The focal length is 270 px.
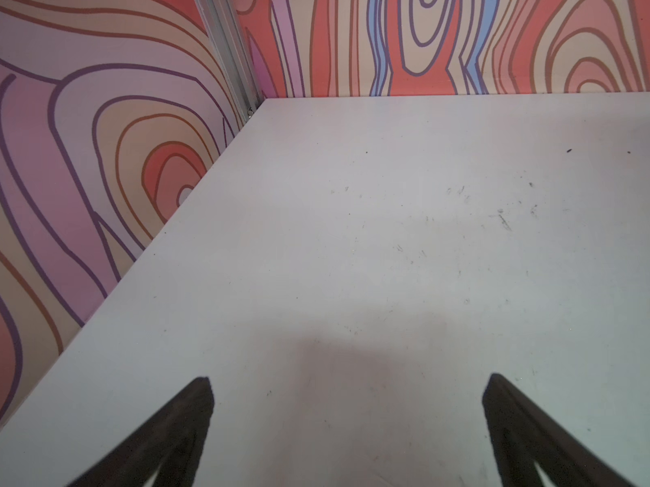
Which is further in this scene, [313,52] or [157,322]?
[313,52]

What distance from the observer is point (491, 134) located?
0.915 feet

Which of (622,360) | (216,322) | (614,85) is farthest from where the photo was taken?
(614,85)

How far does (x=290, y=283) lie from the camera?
212mm

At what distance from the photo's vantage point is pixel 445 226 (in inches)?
8.53

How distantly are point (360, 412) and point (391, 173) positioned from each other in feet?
0.66

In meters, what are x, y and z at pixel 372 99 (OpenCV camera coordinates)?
(0.067, -0.185, 0.368)

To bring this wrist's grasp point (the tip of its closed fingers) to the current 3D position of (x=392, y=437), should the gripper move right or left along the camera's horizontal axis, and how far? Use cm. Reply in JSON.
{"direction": "right", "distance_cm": 3.0}

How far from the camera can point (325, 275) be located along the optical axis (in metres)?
0.21

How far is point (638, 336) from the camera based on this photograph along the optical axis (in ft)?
0.47

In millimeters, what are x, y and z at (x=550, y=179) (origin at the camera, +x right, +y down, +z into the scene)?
(199, -53, 226)

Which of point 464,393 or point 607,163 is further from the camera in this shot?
point 607,163

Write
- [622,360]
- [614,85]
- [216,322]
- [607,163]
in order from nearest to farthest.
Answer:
[622,360] → [216,322] → [607,163] → [614,85]

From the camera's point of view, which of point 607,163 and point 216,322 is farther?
point 607,163

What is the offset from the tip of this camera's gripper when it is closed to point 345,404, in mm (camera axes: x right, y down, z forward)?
(7, 36, 60)

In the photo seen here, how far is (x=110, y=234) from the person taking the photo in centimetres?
29.9

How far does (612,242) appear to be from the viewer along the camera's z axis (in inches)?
7.06

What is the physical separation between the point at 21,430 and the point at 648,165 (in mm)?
498

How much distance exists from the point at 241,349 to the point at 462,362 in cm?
14.0

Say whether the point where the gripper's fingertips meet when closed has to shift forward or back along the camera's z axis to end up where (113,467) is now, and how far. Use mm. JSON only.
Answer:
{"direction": "back", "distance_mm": 28}

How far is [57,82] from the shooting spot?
9.66 inches

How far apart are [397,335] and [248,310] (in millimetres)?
108

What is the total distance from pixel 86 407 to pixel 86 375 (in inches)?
0.86

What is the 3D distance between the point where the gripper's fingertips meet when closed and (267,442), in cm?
8.6

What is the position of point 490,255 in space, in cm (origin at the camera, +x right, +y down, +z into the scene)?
(12.2, 0.8, 19.2)

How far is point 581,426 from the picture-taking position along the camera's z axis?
12.6 centimetres

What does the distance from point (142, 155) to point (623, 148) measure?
490 mm
